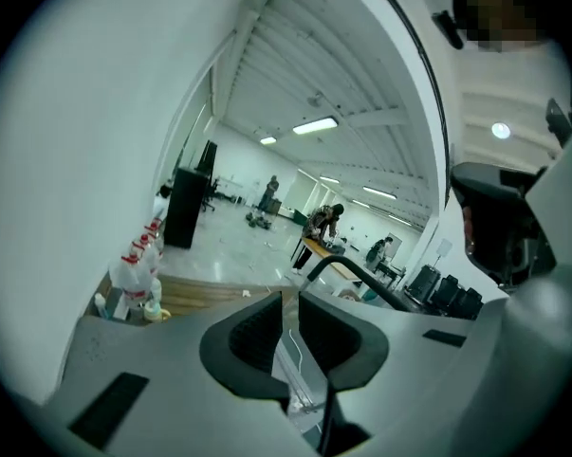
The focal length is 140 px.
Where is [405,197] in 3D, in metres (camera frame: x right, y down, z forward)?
(3.796, -0.962, 3.693)

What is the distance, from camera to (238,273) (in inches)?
75.73

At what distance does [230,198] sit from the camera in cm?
509.9

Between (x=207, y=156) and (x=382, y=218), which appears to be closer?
(x=207, y=156)

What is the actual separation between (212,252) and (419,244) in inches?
197.17

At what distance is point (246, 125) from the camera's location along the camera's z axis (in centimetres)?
406.9

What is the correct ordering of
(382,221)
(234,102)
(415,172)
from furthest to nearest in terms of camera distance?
1. (382,221)
2. (234,102)
3. (415,172)

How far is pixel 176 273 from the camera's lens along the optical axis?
1364 millimetres

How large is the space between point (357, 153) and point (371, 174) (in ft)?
3.223

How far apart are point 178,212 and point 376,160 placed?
3.878 meters

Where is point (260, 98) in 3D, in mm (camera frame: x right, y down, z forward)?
(-545, -2705, 2313)

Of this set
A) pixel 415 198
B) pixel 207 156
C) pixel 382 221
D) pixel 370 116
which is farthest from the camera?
pixel 382 221

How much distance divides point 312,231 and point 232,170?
4.011 meters

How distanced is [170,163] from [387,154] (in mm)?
4089

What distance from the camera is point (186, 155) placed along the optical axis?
2.865 m

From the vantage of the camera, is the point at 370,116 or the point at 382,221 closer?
the point at 370,116

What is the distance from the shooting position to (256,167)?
496.9 cm

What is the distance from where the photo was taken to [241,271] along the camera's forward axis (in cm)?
199.8

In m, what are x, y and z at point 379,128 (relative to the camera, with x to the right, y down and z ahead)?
(1.483, -1.580, 1.724)

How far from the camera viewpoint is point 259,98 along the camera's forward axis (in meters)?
2.314

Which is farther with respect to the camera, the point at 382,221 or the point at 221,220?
the point at 382,221

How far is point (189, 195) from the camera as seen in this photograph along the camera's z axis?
1.562 m

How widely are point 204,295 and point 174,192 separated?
124.8 centimetres
